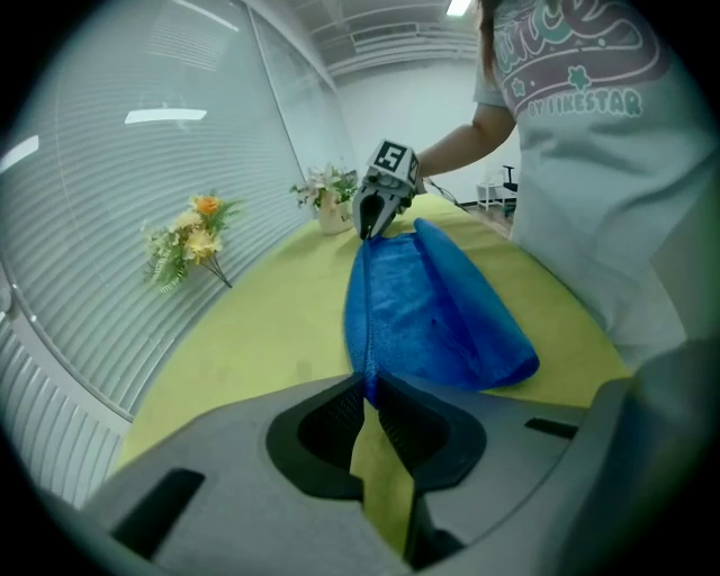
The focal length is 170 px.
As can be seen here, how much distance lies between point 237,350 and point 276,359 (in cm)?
7.4

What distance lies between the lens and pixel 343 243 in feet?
1.271

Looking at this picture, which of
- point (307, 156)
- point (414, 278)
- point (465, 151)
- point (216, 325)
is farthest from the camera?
point (307, 156)

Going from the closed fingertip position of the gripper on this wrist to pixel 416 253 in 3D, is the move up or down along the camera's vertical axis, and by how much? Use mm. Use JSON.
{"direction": "up", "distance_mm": 104}

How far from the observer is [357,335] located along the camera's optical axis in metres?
0.148

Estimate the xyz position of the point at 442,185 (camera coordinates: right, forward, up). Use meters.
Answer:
(1.403, 2.698, 1.887)

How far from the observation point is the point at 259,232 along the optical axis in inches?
19.91

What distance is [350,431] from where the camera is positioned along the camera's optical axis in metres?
0.084

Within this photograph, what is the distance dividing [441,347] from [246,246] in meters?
0.563

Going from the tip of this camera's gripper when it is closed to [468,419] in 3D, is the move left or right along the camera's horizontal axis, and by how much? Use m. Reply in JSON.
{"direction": "right", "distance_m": 0.032}

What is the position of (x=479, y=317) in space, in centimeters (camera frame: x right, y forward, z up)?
(8.1, 10.7, -2.1)

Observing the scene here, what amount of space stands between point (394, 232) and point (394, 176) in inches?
4.70

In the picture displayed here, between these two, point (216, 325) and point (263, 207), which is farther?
point (263, 207)

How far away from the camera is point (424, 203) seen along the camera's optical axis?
53.5 cm

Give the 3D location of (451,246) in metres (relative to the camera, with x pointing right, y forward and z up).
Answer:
(0.106, 0.196, 0.051)

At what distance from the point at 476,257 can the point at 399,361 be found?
0.184 meters

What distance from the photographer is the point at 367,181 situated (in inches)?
12.45

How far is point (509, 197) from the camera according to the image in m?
2.456

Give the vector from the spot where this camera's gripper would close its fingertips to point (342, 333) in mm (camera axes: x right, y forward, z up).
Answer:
(-32, 59, 7)

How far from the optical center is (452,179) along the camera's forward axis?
2.612 meters

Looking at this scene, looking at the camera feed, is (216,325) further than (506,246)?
Yes

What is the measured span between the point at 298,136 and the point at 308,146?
0.406ft

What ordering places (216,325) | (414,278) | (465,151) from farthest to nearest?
(465,151) > (216,325) > (414,278)

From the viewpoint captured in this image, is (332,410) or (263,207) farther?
(263,207)

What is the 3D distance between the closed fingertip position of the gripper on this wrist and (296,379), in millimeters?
81

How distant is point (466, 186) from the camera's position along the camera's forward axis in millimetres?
2635

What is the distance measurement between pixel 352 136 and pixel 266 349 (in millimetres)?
3219
